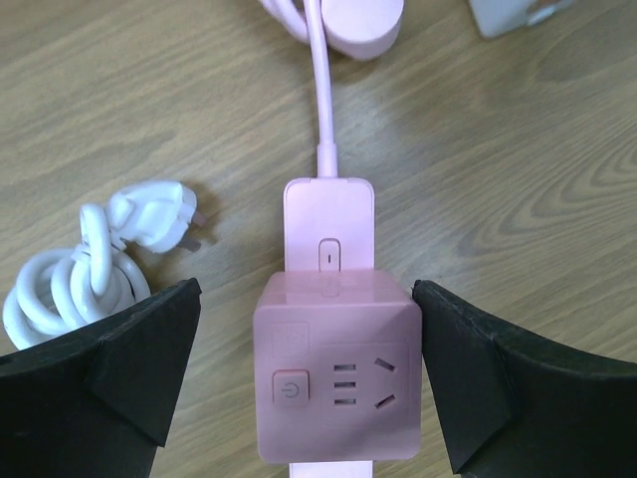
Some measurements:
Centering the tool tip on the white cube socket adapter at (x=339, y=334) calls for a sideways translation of 12mm to the right.
